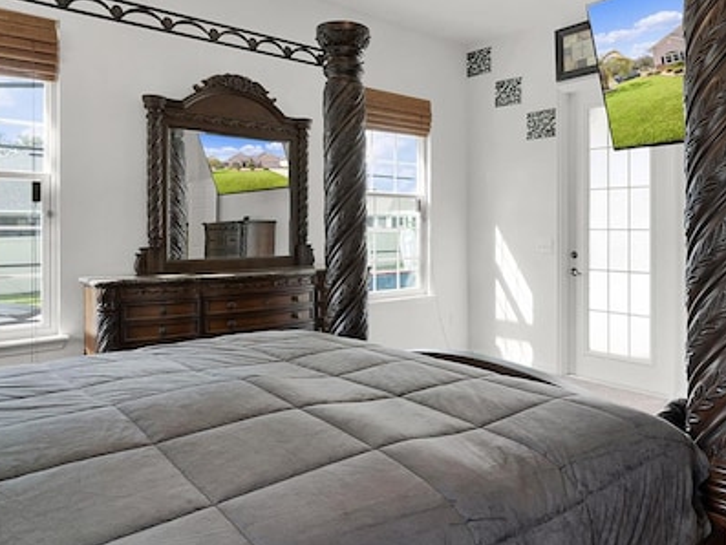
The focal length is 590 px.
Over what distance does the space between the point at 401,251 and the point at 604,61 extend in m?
2.37

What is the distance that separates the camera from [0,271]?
11.5 feet

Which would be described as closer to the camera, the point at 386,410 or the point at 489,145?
the point at 386,410

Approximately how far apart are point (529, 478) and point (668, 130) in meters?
3.06

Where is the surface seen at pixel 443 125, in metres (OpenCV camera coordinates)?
(0.74, -1.33, 5.26)

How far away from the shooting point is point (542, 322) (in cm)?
483

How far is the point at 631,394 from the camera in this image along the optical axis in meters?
4.20

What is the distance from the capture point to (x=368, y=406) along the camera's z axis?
1400mm

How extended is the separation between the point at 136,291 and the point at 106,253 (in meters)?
0.51

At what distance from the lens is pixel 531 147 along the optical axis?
484 cm

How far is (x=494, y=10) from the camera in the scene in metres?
4.44

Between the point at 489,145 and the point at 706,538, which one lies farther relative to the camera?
the point at 489,145

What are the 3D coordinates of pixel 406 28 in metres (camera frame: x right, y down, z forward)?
(0.38, -2.08, 4.93)

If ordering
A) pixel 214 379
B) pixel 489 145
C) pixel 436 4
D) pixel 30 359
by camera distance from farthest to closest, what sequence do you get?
1. pixel 489 145
2. pixel 436 4
3. pixel 30 359
4. pixel 214 379

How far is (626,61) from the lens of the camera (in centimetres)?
334

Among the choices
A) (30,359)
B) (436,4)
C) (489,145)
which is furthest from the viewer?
(489,145)

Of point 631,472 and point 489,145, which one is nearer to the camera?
point 631,472

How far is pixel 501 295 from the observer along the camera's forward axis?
5189 millimetres

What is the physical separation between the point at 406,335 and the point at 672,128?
2694mm

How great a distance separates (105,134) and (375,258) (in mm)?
2229

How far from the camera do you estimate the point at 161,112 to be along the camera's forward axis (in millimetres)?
3794

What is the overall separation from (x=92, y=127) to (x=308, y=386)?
2.74 meters

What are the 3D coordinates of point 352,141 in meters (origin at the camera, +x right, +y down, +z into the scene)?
(-0.04, -0.59, 2.66)
